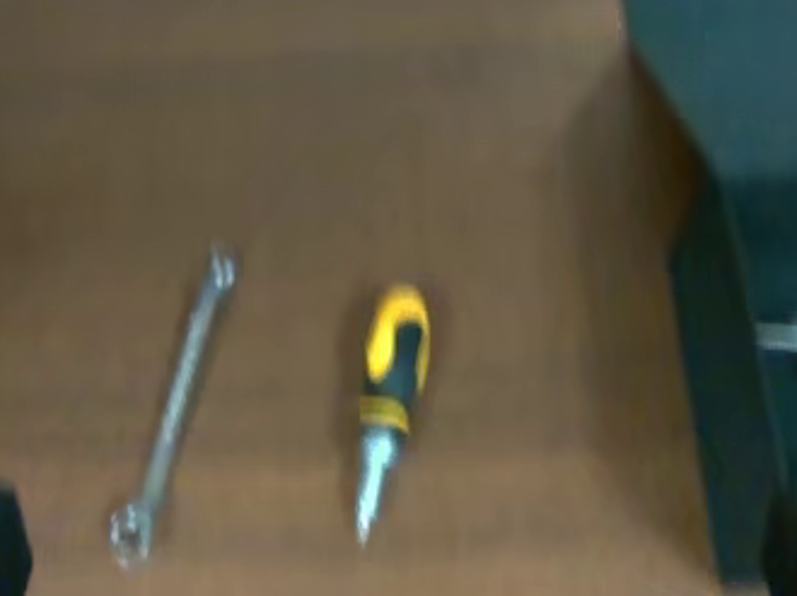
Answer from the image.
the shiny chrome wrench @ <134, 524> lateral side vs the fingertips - Left.
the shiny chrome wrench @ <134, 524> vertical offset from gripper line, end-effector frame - 21 centimeters down.
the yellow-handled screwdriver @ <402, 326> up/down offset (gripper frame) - 14 centimeters down.
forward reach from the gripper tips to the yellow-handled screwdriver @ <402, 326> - 26 centimeters.
